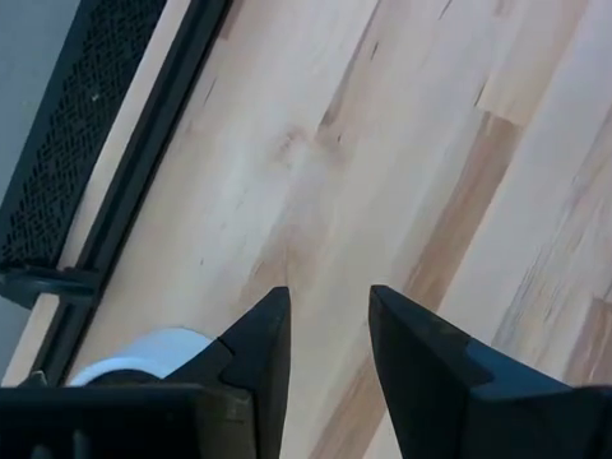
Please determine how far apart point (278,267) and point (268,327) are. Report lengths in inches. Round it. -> It's about 9 in.
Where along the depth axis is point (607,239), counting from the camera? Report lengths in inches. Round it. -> Roughly 12 in from the viewpoint.
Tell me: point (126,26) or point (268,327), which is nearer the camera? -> Point (268,327), it seems.
